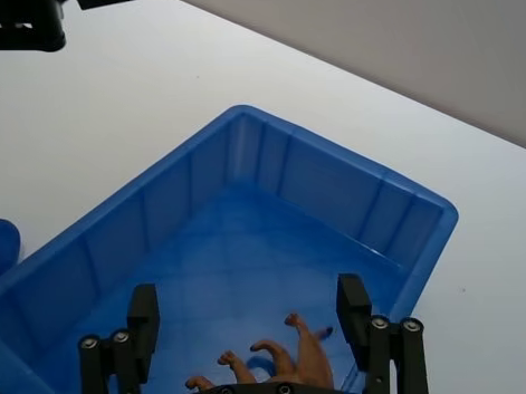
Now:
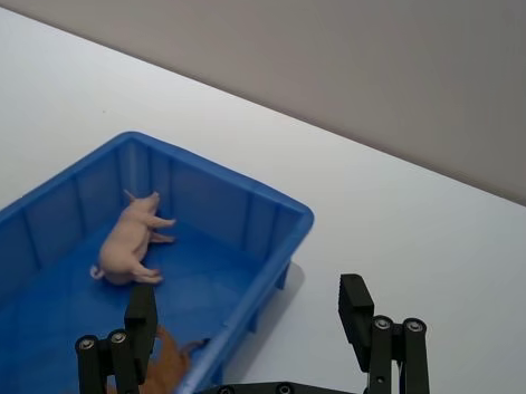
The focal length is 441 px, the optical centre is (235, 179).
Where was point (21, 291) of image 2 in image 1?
[132, 272]
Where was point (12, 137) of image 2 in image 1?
[107, 104]
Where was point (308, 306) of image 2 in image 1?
[434, 307]
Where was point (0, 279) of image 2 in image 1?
[115, 260]
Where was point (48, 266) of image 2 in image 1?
[157, 246]
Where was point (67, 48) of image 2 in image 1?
[154, 8]
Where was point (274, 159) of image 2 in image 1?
[382, 136]
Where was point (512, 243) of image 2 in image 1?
out of view
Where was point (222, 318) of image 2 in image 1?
hidden
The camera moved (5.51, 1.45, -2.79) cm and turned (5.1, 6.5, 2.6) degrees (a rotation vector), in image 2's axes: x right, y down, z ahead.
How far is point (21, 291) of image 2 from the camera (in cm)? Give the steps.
Match in image 1: (132, 272)
Lens distortion: small
With the camera's turn undone = (132, 272) rotated by (-5.1, -6.5, -2.6) degrees = (80, 324)
Shift in x = 80 - 21 = 59 px
Pixels from centre = 80 - 235 = -155 px
Depth = (focal length · move right - pixels from centre · move ahead) / shift = (441 · 5.51 - (-155) · (-2.79)) / 59 = (2429.91 - 432.45) / 59 = 1997.46 / 59 = 33.9 cm
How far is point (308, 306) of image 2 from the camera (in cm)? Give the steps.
Match in image 1: (434, 307)
Lens distortion: small
With the camera's turn undone = (434, 307) rotated by (-5.1, -6.5, -2.6) degrees = (387, 336)
Shift in x = 387 - 308 = 79 px
Pixels from centre = 387 - 235 = 152 px
Depth = (focal length · move right - pixels from centre · move ahead) / shift = (441 · 5.51 - 152 · (-2.79)) / 79 = (2429.91 - (-424.08)) / 79 = 2853.99 / 79 = 36.1 cm
